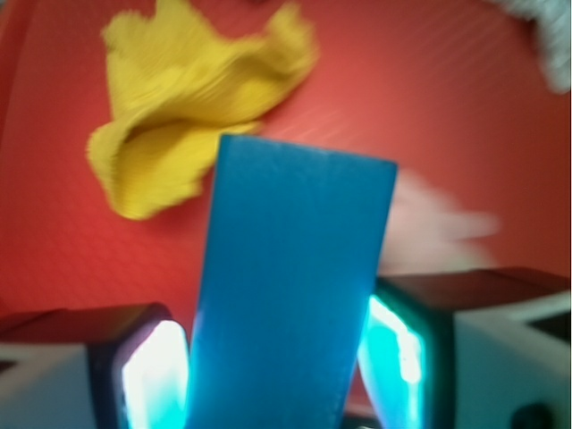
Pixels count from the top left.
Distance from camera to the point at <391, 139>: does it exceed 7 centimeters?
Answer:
Yes.
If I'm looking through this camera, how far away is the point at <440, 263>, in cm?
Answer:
Approximately 14.7 centimeters.
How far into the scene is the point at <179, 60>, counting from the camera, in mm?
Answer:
Approximately 153 millimeters.
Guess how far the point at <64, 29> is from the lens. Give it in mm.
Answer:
Approximately 164 millimeters.
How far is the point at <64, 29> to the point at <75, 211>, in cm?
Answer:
Approximately 11.3 centimeters.
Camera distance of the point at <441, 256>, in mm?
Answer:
Approximately 147 millimeters.
